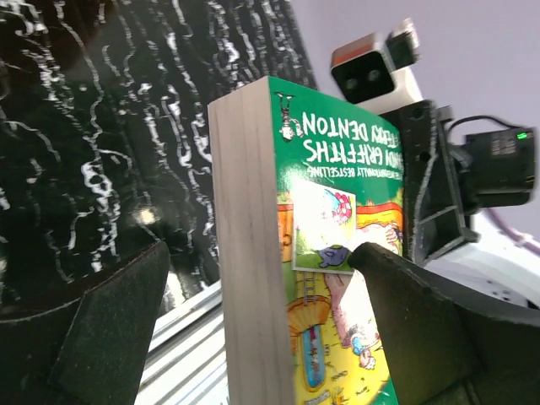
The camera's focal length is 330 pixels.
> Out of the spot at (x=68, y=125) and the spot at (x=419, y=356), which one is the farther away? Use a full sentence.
In this photo, of the spot at (x=68, y=125) and the spot at (x=419, y=356), the more distant one is the spot at (x=68, y=125).
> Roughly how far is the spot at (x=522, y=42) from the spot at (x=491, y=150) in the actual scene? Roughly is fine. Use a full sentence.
The direct distance between the spot at (x=522, y=42) and the spot at (x=491, y=150) works out to 18 inches.
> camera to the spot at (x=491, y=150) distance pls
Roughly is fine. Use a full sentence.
The image puts the spot at (x=491, y=150) at a depth of 11 inches.
